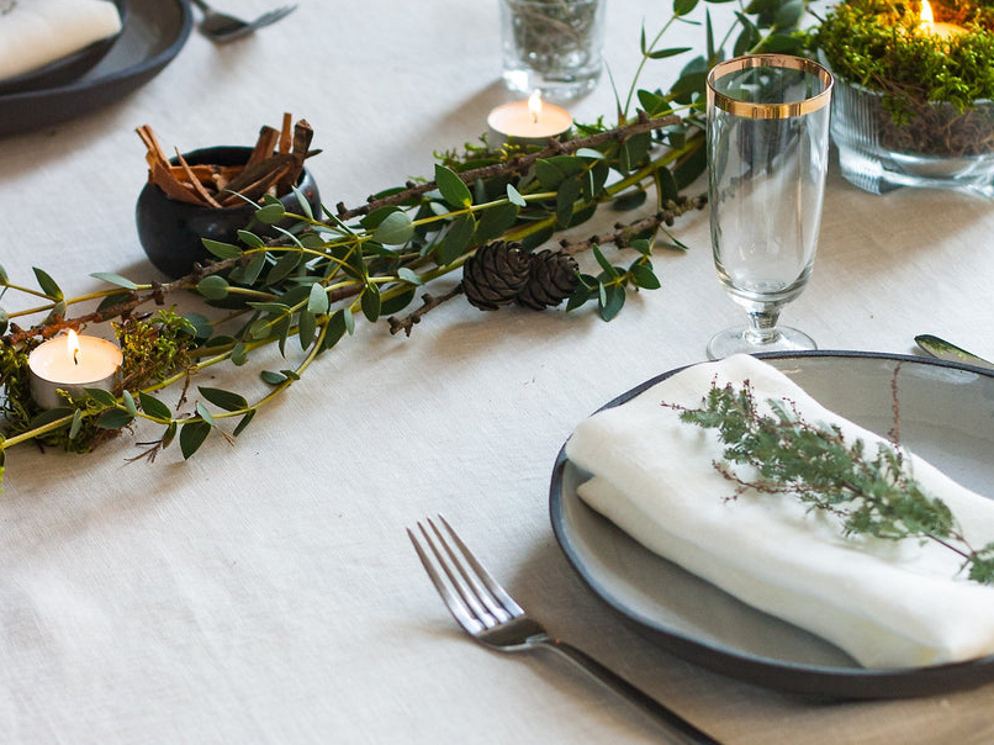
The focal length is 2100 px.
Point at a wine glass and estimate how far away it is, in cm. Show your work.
Location: (766, 188)
Edges: (759, 350), (771, 54)
Size in pixels = sqrt((771 - 759)^2 + (350 - 54)^2) = 296 px
Physical size ≈ 11.6 cm
Distance = focal length * physical size / size in pixels = 2100 * 11.6 / 296 = 82.3 cm
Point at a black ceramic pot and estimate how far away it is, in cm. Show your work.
Location: (202, 222)
Edges: (141, 239), (311, 175)
Size in pixels = sqrt((311 - 141)^2 + (239 - 175)^2) = 182 px
Physical size ≈ 7.8 cm
Distance = focal length * physical size / size in pixels = 2100 * 7.8 / 182 = 90.0 cm
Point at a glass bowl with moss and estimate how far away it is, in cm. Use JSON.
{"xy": [944, 77], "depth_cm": 92.1}
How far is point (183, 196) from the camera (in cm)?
89.9
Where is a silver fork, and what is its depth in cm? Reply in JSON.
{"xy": [528, 633], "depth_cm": 71.8}
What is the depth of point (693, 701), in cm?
69.6
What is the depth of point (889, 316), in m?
0.884
